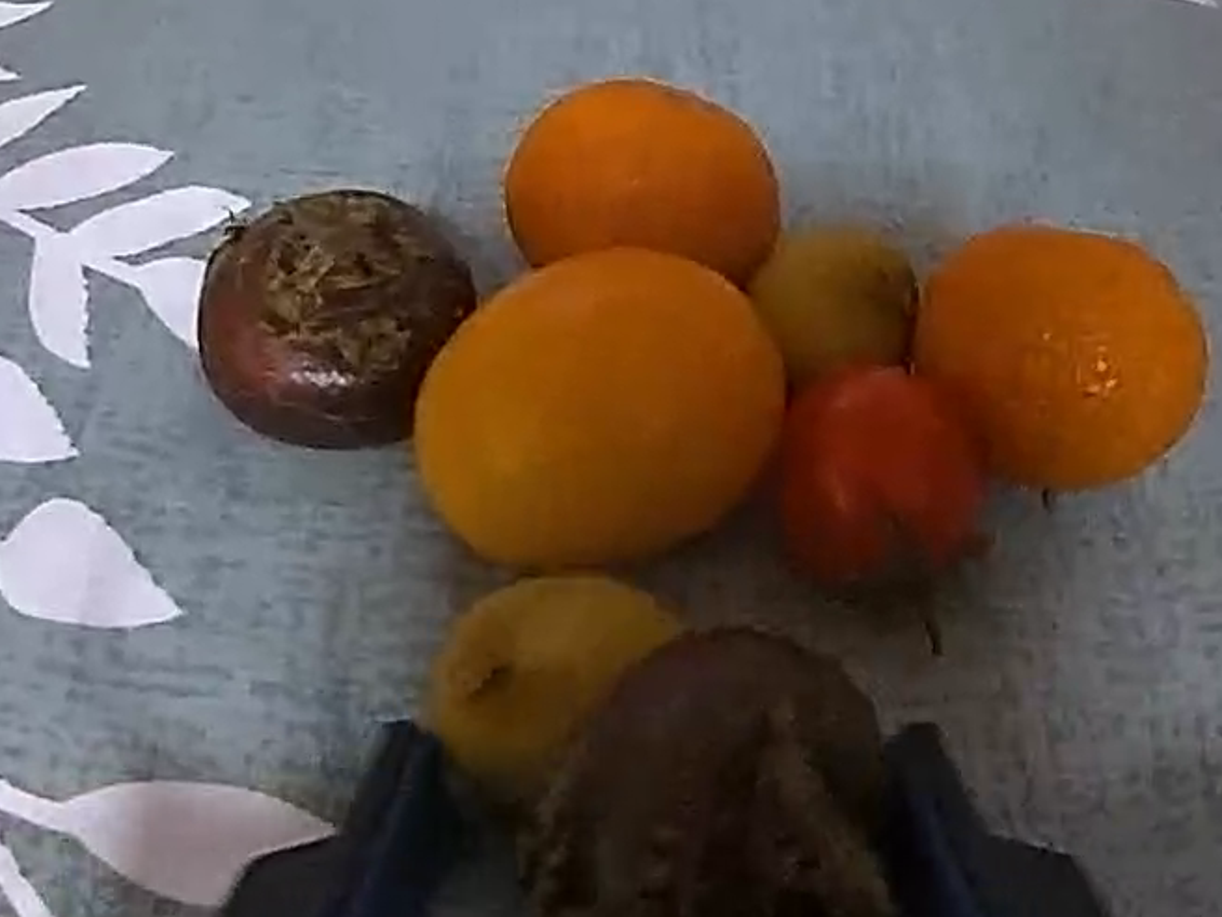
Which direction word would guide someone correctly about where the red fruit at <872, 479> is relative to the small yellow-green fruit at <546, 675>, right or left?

right

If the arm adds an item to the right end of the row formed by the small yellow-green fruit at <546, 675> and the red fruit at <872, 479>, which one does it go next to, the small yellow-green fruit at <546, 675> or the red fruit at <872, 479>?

the red fruit

